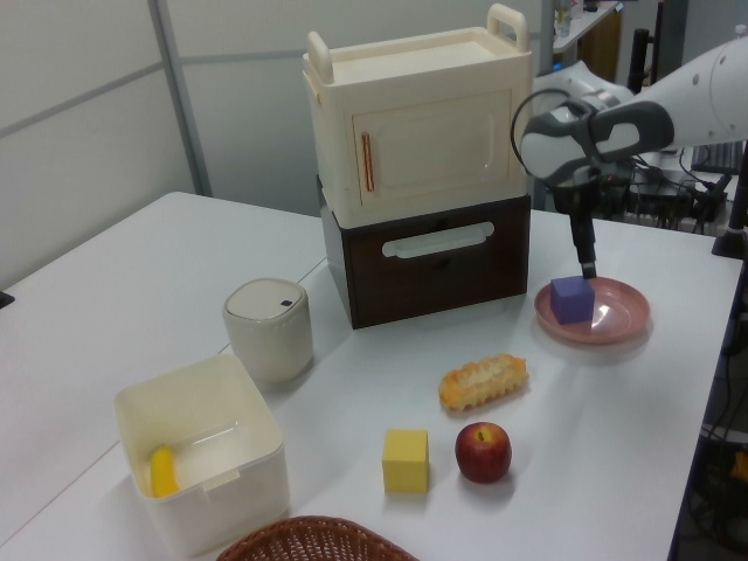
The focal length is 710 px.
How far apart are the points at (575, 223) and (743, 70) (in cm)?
44.8
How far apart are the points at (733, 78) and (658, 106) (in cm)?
9.1
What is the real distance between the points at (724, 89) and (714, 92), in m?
0.012
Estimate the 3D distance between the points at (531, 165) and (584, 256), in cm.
22.3
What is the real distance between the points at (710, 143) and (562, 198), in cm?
33.8
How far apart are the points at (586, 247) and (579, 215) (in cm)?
5.3
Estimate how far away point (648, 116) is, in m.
0.816
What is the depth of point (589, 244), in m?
1.127
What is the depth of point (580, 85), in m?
1.015
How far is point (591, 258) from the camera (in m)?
1.136
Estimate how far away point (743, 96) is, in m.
0.723
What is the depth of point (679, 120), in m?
0.801
